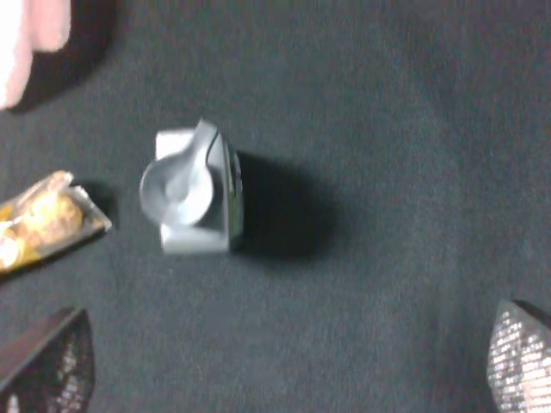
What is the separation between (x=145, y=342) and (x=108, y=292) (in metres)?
0.04

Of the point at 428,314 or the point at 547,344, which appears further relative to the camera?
the point at 428,314

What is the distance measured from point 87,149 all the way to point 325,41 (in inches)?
7.08

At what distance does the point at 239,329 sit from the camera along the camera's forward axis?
0.36 meters

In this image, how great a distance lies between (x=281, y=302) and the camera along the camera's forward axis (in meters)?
0.36

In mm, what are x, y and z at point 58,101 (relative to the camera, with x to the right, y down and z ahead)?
(-148, -75, 361)

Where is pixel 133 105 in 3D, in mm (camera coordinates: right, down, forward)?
(-97, -72, 360)

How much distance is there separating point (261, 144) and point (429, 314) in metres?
0.16

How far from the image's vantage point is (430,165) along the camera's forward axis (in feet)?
1.18

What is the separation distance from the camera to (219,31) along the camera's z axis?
36.1 centimetres

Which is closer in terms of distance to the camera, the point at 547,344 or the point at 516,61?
the point at 547,344

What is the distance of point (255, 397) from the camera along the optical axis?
35.8 centimetres

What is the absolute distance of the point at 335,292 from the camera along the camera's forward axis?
35.8cm

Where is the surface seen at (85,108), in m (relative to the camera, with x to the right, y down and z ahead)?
(-0.130, -0.070, 0.360)

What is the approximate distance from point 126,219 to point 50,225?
0.163 feet

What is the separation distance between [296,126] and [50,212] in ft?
0.56

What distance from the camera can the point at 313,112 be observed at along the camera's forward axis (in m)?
0.36

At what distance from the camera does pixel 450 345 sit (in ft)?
1.17

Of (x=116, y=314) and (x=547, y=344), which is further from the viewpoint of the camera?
(x=116, y=314)

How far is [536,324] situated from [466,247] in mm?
275

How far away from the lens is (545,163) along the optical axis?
14.07 inches
